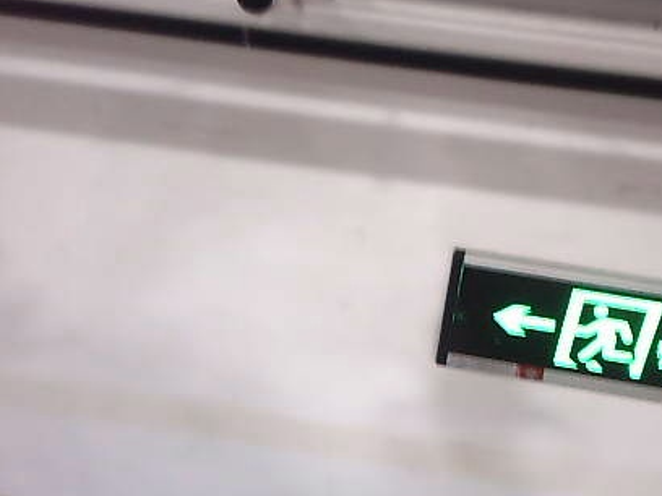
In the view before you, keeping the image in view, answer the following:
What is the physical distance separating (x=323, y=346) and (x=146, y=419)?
297 millimetres

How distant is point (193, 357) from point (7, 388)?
0.289m

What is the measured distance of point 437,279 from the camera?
836 millimetres

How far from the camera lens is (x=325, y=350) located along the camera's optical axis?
0.921m

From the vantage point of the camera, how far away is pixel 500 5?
39.9 centimetres

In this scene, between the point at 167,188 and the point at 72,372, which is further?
the point at 72,372

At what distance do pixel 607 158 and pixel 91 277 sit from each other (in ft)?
2.039

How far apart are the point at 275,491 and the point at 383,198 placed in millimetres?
503

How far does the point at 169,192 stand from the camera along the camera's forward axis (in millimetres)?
858

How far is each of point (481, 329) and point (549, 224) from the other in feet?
0.513

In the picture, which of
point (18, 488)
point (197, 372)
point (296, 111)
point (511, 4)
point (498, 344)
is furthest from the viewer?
point (18, 488)

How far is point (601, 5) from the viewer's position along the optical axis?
390 mm

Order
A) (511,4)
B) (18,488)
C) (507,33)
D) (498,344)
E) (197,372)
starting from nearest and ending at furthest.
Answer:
(507,33), (511,4), (498,344), (197,372), (18,488)

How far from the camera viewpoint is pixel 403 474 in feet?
3.261

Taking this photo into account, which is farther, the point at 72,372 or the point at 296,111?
the point at 72,372

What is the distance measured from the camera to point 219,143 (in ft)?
2.671

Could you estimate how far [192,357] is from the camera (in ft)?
3.192

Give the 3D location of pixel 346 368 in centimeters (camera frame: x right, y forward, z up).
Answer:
(1.9, 92.7, -15.3)

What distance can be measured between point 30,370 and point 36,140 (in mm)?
347

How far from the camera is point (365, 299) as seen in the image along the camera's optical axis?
0.871 metres

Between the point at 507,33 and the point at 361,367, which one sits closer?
the point at 507,33

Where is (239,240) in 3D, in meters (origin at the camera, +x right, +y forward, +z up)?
(-0.105, 0.869, 0.008)

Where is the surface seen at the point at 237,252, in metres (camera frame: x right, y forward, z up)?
(-0.108, 0.878, -0.005)
